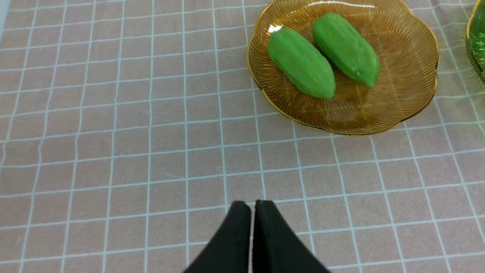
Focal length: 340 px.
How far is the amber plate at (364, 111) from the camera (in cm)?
43.6
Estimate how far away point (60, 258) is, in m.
0.392
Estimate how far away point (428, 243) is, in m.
0.382
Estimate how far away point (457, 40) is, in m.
0.495
